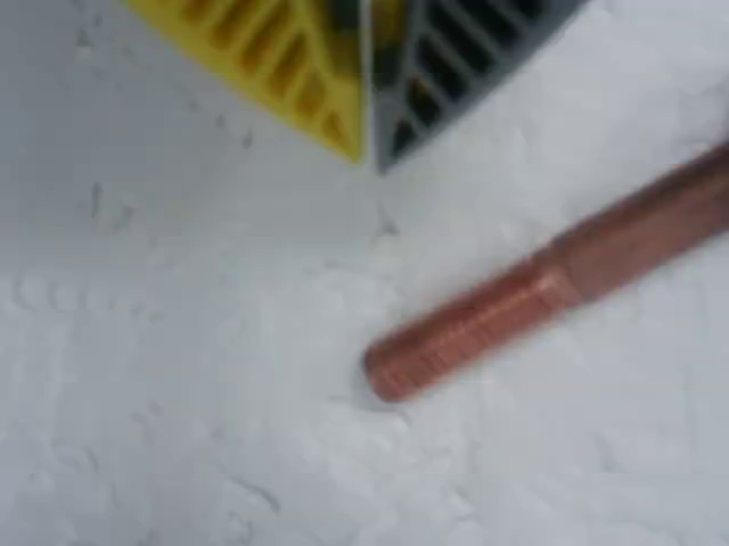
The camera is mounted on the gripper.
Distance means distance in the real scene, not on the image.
How much distance lies between point 399,439 and point 190,502, point to point? Round it. Don't use digits. -> six centimetres
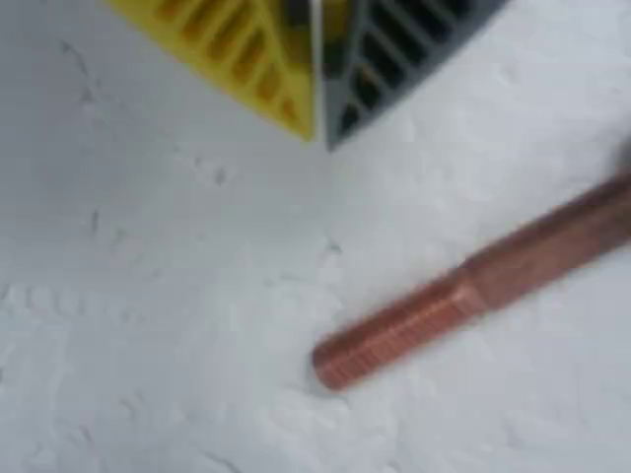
How much distance lies between point 135,401 and point 240,424, point to point? Round it. Don't use digits. -> four centimetres
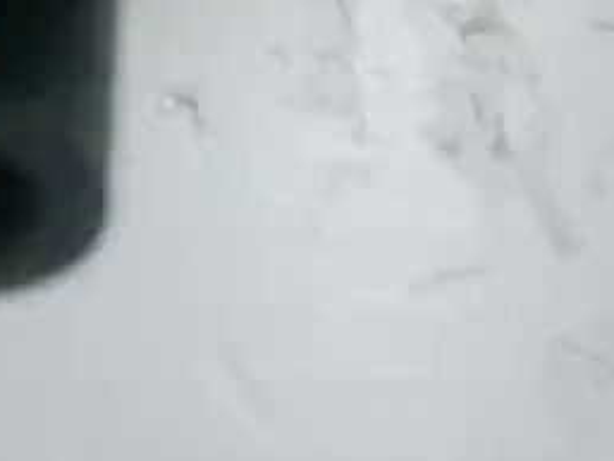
How much distance lies between point 295,192 and point 149,278, point to point? Round it. Don't use digits. -> four centimetres
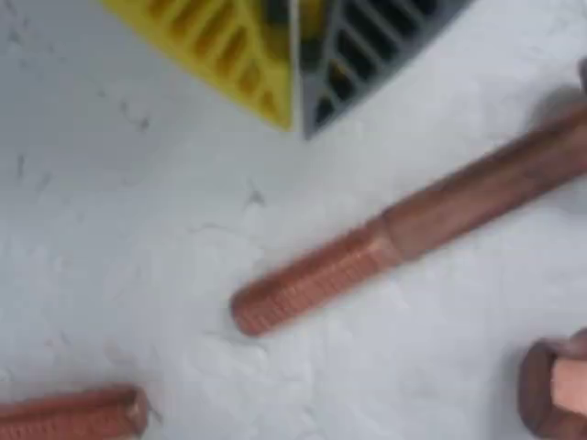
How much distance lies between point 461,407 and point 106,345, point to point? Round it. Don't use digits. -> twelve centimetres
